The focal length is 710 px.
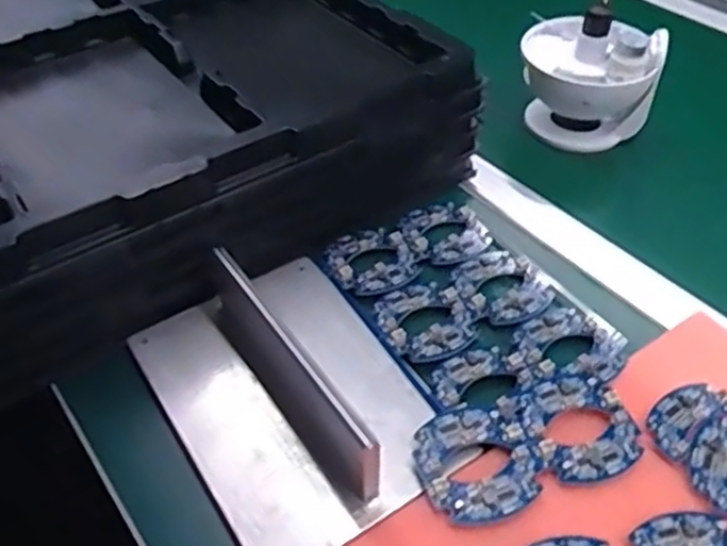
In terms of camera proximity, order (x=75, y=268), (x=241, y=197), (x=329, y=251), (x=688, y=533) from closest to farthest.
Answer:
(x=688, y=533) < (x=75, y=268) < (x=241, y=197) < (x=329, y=251)

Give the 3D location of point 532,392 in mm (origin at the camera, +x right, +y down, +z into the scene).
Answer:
(100, 71, 423)

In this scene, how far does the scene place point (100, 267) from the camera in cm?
42.4

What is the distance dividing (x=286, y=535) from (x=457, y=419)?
0.112 m

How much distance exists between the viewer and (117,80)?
54.2 centimetres

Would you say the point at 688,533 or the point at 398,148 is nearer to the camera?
the point at 688,533

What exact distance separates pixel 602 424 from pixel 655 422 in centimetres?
3.1

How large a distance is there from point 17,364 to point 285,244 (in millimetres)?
190

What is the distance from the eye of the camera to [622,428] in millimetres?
408

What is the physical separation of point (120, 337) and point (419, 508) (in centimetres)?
22.2

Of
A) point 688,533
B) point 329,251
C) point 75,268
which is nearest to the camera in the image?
point 688,533

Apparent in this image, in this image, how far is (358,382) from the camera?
44.0 centimetres

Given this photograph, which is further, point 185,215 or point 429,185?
point 429,185

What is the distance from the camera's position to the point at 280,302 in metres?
0.488

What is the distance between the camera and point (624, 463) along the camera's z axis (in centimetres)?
39.5

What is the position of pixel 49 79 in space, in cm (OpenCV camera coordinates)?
(-24.9, -15.4, 56.5)

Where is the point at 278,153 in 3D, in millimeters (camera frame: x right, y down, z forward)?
(-56, -78, 465)

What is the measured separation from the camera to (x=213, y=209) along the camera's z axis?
45.5 cm

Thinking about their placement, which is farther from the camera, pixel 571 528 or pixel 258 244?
pixel 258 244

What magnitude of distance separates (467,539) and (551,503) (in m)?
0.050

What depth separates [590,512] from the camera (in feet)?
1.228

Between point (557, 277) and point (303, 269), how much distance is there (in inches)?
7.17

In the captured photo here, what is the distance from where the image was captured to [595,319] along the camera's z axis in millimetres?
480
